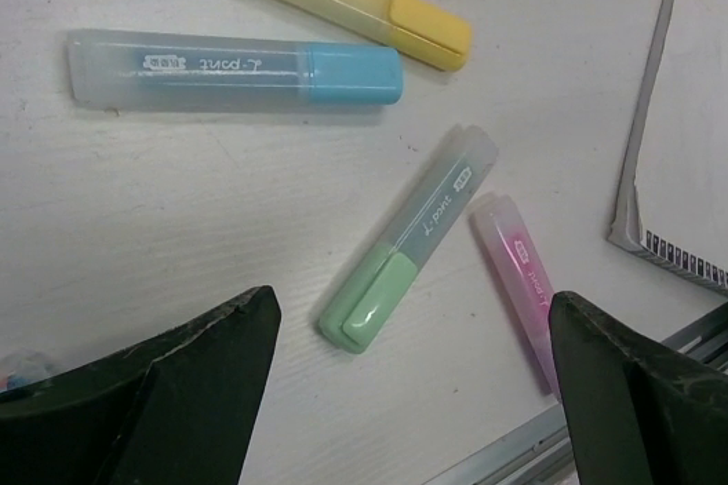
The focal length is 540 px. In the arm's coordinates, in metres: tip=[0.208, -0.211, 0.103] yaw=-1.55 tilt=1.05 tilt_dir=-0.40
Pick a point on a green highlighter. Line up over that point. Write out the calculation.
Green highlighter: at (350, 321)
Spot straight below the gripper: (297, 286)
Gap right in the image ≈ 0.017 m
Gap up in the image ≈ -0.013 m
Image right, in the arm's axes = (cos(yaw), sin(yaw)) = (cos(-1.55), sin(-1.55)) = (0.021, -1.000)
Image up, in the arm's axes = (-sin(yaw), cos(yaw)) = (1.000, 0.021)
Move = gap right * image right + gap up * image up = 0.017 * (0.021, -1.000) + (-0.013) * (1.000, 0.021) = (-0.013, -0.017) m
New position = tip + move = (0.208, -0.211) + (-0.013, -0.017) = (0.195, -0.228) m
Length of the move = sqrt((-0.013)^2 + (-0.017)^2) = 0.021 m
Lined up to begin with (within 0.02 m)? 0.021 >= 0.02, so no
